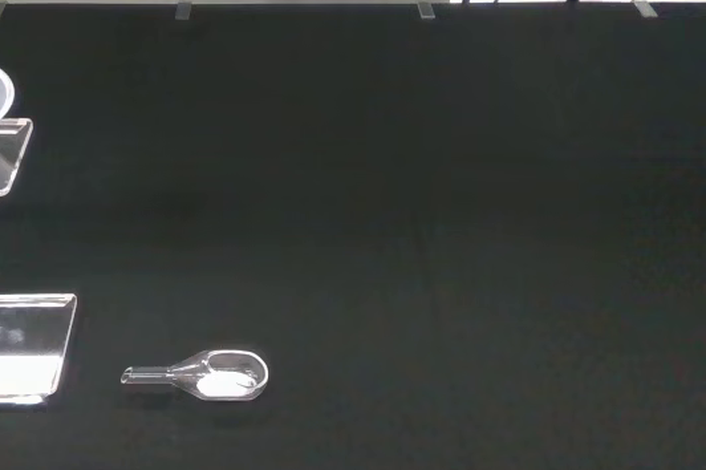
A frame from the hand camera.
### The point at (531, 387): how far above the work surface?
0.000 metres

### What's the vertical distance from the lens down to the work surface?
0.497 metres

